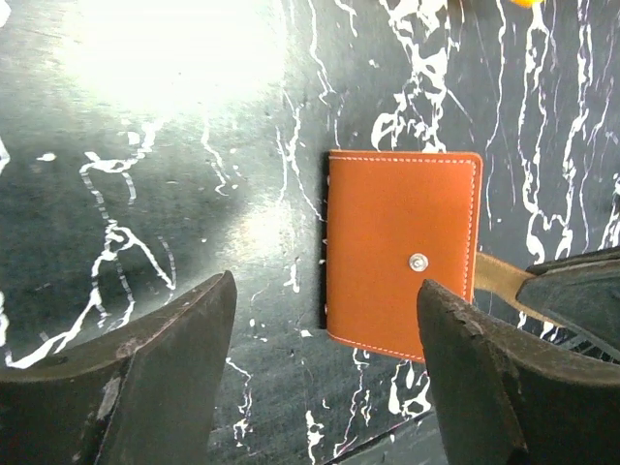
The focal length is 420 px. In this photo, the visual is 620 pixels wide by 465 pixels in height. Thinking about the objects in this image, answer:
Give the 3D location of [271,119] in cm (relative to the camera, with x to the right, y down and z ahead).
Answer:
(-1.8, -5.5, 20.6)

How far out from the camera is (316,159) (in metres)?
0.222

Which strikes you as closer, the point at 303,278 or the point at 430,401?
the point at 303,278

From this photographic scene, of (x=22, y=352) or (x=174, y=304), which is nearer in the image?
(x=174, y=304)

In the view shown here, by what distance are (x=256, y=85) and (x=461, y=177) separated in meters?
0.104

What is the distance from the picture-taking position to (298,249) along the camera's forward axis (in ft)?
0.746

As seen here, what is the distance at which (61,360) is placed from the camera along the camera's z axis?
3.05 inches

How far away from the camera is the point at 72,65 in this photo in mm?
164

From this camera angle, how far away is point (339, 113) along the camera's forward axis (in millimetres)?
222

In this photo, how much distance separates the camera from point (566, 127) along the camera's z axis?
12.58 inches

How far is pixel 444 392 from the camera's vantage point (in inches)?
4.45

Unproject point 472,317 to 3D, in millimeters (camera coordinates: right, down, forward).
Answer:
(40, 21, 102)

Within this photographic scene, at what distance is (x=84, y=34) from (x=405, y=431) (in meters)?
0.307

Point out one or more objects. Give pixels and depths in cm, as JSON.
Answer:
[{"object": "card holder", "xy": [401, 247], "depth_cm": 20.1}]

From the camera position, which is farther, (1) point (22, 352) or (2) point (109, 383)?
(1) point (22, 352)

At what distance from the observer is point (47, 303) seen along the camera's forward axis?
0.176m

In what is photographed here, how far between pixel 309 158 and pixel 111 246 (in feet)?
0.337

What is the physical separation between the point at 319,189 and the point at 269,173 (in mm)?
30
